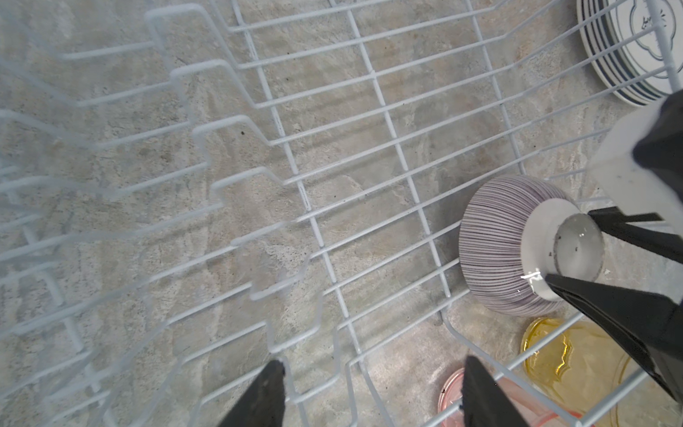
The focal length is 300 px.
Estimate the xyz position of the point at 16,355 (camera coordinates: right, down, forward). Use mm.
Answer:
(-191, 78, 198)

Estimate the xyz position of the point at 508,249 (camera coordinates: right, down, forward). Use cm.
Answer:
(12.0, 2.4, 20.4)

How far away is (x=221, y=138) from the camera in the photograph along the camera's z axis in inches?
8.85

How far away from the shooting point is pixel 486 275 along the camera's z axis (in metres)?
0.214

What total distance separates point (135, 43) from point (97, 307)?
6.49 inches

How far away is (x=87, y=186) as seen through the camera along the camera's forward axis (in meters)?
0.206

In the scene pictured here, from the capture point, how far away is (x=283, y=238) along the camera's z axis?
9.17 inches

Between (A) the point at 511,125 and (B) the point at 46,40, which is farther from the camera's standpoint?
(A) the point at 511,125

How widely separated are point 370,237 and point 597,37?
297 millimetres

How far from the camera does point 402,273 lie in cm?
25.3

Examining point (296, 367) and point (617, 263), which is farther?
point (617, 263)

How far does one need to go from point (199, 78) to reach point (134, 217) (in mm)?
100

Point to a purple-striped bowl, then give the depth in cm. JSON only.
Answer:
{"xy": [496, 249], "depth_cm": 20.9}

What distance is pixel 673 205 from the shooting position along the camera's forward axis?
0.091 meters

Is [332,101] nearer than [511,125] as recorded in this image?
Yes

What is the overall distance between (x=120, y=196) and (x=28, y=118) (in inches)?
2.53

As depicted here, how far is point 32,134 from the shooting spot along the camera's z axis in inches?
7.95

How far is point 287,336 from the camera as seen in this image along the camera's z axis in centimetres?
23.2
